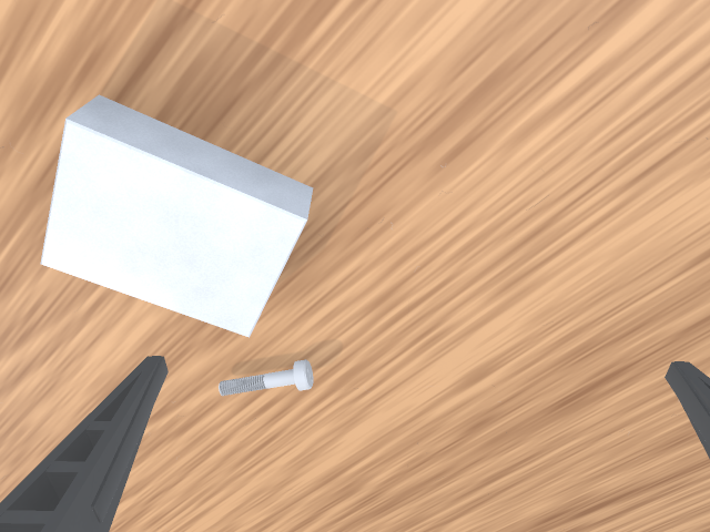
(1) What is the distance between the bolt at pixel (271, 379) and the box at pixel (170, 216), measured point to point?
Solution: 11.0 cm.
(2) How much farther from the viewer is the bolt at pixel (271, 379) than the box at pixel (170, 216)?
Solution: 7.5 cm.
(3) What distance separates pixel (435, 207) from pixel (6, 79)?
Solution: 17.3 cm.
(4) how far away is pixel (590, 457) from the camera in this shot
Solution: 32.0 cm.
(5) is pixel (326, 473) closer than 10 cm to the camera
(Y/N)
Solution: N.
